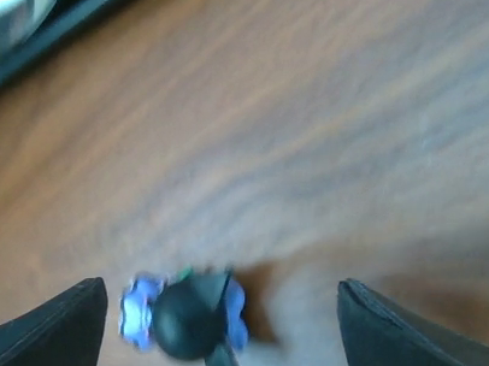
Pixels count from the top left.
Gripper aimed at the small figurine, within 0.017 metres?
nope
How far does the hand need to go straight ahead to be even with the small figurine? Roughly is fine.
~0.01 metres
